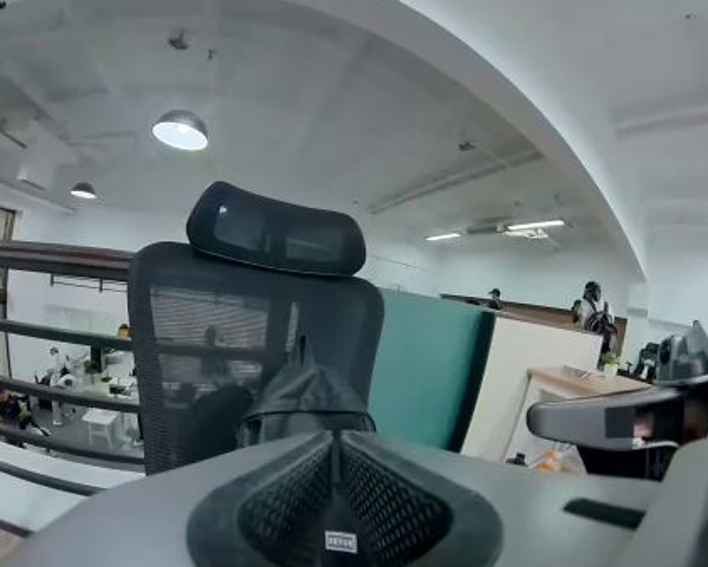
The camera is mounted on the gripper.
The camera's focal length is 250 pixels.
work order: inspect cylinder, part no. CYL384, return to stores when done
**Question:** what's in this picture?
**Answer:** a wide-angle view of an office with a black mesh chair up front, a green partition behind it and a few people in the background.

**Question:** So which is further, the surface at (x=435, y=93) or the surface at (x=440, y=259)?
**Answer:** the surface at (x=440, y=259)

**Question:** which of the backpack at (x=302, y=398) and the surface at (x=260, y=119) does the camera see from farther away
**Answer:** the surface at (x=260, y=119)

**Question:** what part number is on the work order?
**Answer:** the part number is CYL384.

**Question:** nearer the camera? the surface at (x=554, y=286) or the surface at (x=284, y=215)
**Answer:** the surface at (x=284, y=215)

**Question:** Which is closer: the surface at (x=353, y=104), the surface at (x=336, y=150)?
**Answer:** the surface at (x=353, y=104)

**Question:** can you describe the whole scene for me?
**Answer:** it's a bright indoor workspace with white walls and ceiling lights, seen through a wide, curved lens. a black mesh office chair with a headrest stands in the middle, with a dark bag in front of its backrest and a green partition beside it. dark railings run along the left, with people and white tables beyond them, and more people are visible in the back on the right.

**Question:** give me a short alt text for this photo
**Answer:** black mesh office chair beside a green partition in a bright workspace.

